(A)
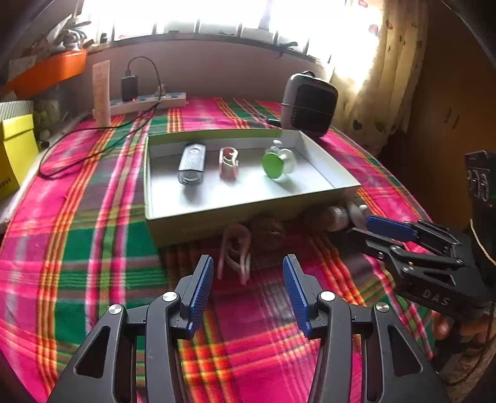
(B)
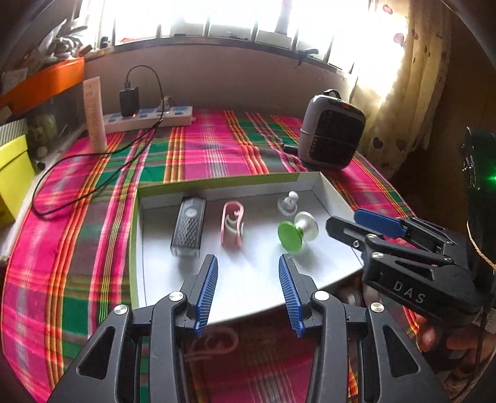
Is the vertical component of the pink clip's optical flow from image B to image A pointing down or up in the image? up
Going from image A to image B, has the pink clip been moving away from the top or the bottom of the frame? the top
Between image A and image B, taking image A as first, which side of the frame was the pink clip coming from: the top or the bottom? the top
